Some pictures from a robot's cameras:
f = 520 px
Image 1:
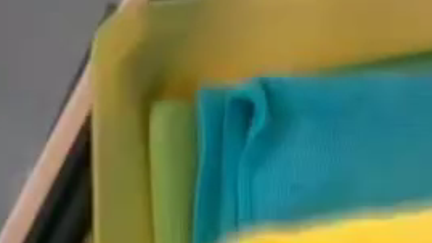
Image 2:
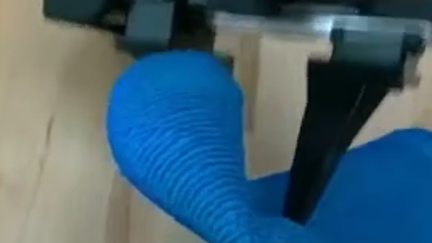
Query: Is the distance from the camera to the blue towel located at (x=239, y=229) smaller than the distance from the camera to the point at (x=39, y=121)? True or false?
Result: true
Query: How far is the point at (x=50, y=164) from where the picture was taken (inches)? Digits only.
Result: 9.4
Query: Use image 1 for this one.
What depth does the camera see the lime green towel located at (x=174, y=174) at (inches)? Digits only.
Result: 8.4
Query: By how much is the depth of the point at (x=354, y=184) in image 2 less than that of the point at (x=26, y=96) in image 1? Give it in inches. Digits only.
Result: 37.3
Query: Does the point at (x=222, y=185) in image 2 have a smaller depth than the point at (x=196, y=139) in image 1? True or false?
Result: true
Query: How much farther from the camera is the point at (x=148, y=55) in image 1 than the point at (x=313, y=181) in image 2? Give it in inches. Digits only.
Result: 1.3
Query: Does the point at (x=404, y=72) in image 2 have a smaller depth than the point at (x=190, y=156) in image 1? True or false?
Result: true
